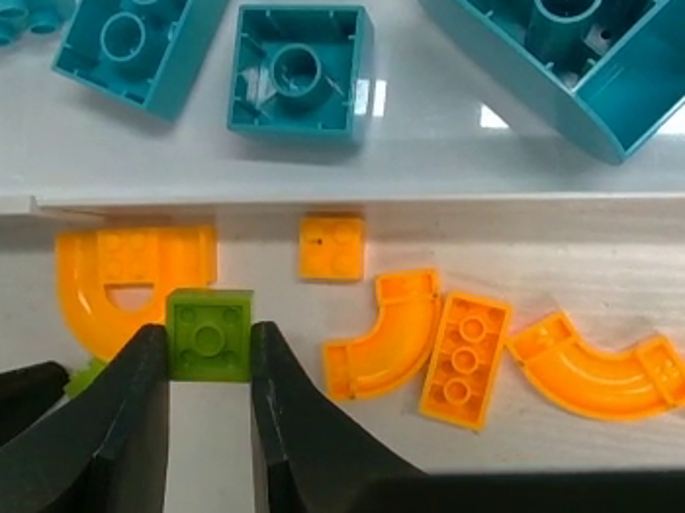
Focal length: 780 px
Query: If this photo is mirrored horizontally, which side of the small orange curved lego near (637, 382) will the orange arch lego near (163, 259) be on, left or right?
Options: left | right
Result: right
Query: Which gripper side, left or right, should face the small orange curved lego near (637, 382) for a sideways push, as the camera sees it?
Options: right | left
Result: right
